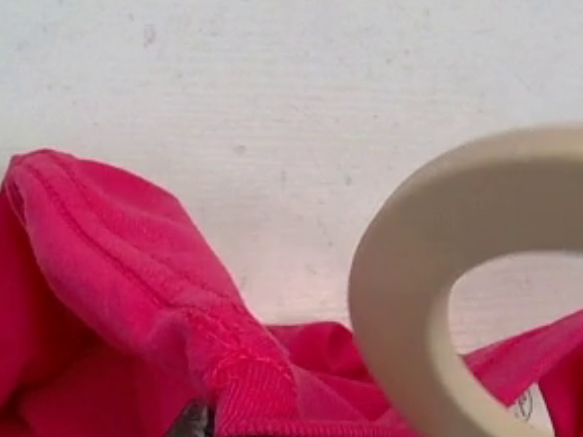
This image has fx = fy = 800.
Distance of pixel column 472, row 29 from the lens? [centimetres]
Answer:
33.1 cm
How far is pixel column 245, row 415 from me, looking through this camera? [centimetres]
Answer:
12.9 cm
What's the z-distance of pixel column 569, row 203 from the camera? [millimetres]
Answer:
101 mm
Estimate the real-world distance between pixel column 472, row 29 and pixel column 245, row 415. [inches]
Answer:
9.5 in
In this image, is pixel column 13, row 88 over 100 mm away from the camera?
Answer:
Yes
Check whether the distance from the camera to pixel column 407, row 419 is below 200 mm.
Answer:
Yes
